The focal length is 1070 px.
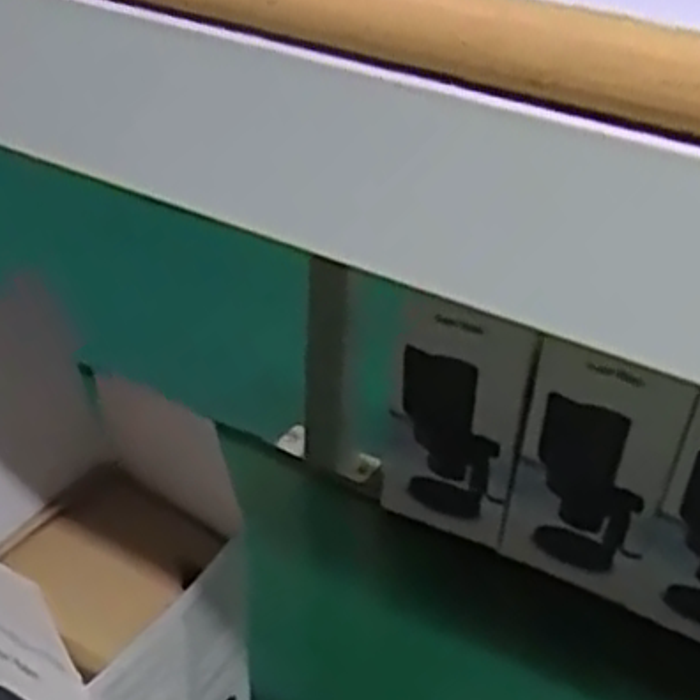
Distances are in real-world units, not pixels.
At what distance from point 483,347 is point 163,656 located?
0.371m

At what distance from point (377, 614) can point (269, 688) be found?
126mm

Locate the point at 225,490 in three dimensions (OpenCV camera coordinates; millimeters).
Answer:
(-71, 80, 602)

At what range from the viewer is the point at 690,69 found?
0.170 metres

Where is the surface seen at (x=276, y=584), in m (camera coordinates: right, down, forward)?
(-0.058, 0.186, 0.834)

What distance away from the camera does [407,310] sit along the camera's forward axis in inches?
33.37

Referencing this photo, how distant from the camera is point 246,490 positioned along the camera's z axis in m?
0.900

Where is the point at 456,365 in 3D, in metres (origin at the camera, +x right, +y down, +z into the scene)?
(0.083, 0.014, 0.859)

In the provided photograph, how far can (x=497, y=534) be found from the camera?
0.921m

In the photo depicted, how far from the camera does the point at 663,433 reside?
2.589ft

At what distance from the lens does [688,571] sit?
2.739 ft

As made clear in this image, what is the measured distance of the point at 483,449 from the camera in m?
0.883

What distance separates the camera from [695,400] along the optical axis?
759mm

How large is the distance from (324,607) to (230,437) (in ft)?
0.601

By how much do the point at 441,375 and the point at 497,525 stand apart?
148 mm

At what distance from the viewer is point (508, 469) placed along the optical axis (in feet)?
2.887
